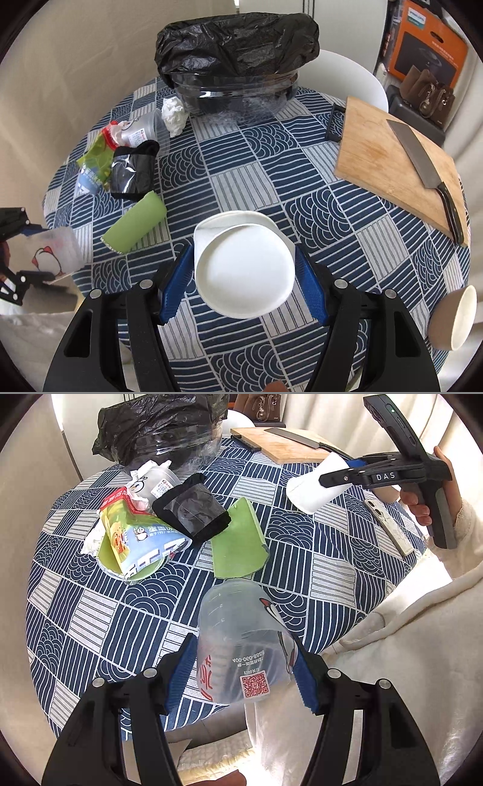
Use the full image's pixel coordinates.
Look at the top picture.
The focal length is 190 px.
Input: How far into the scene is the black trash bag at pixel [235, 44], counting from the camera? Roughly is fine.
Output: Around 16cm
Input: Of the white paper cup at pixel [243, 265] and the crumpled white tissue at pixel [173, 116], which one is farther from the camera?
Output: The crumpled white tissue
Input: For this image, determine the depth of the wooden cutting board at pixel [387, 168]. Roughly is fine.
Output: Around 23cm
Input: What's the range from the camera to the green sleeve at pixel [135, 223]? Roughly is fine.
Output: Around 19cm
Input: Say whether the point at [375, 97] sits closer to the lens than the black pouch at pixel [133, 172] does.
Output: No
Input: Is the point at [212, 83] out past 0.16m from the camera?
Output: Yes
